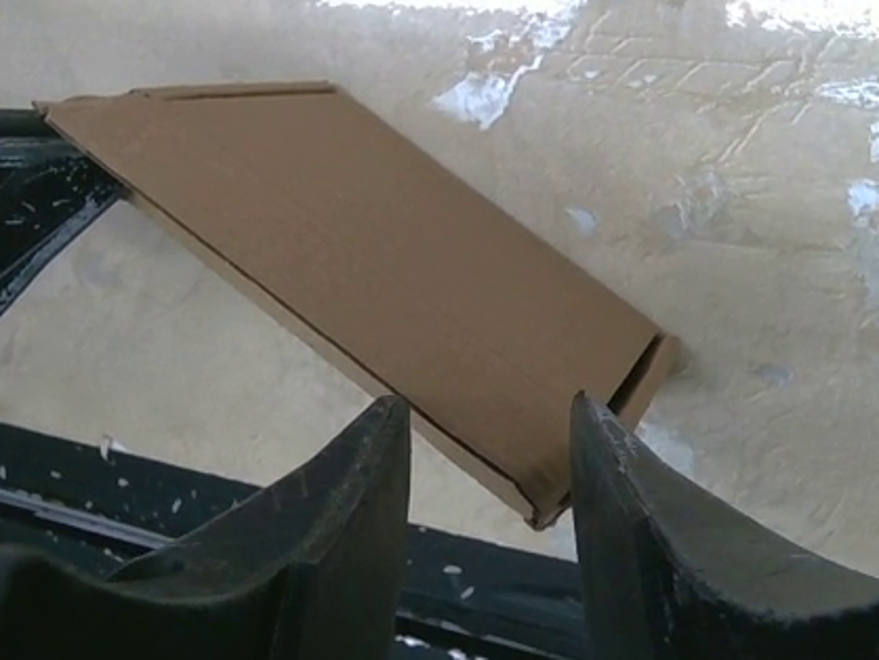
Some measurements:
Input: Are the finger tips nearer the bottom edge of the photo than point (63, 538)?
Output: No
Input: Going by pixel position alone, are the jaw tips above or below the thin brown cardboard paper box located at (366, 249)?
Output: Below
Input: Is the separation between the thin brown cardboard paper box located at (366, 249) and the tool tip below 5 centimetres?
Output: No
